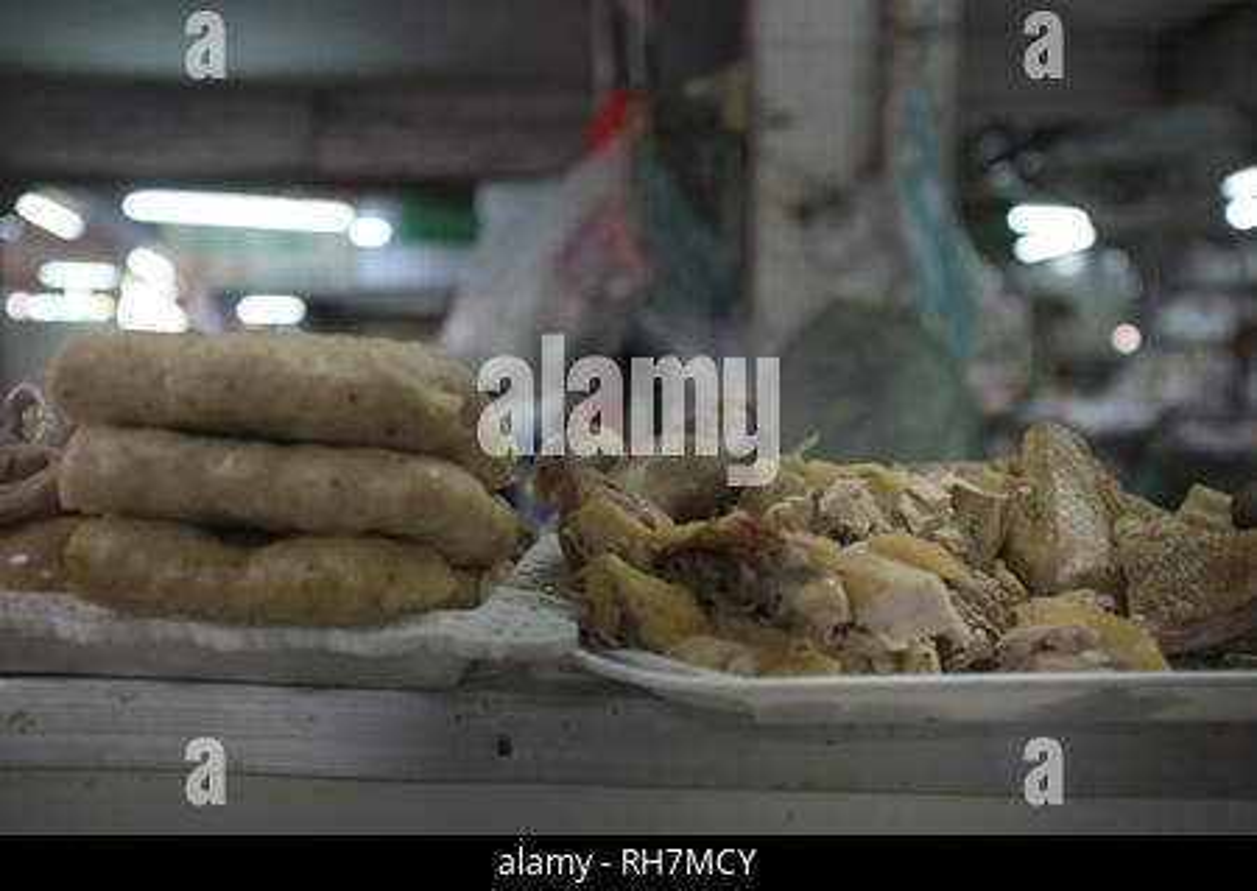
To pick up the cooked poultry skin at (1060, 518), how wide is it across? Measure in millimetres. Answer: 37 mm
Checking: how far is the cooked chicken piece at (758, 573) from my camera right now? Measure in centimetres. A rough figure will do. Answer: 52 cm
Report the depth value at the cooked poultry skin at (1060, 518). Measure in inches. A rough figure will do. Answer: 23 in
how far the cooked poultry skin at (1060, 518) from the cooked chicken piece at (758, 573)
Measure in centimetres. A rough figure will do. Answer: 14 cm
